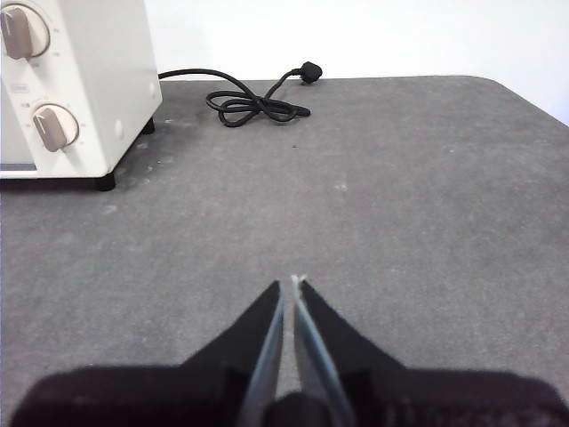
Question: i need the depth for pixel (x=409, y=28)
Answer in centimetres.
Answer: 68.9 centimetres

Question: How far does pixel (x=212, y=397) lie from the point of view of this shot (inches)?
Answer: 2.0 inches

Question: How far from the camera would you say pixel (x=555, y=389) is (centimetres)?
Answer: 22.8 centimetres

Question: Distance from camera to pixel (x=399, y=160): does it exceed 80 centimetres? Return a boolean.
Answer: false

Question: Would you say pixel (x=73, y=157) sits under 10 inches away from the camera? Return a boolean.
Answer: false

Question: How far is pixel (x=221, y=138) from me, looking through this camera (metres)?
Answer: 0.513 metres

